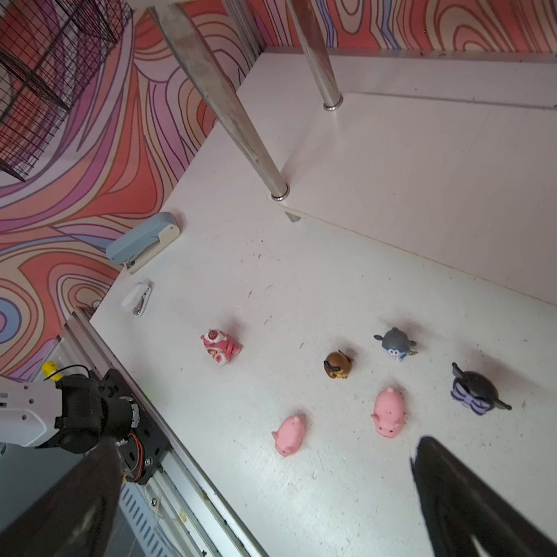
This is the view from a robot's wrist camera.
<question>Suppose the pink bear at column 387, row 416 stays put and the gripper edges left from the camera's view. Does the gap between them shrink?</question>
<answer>no</answer>
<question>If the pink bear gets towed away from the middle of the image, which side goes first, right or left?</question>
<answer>right</answer>
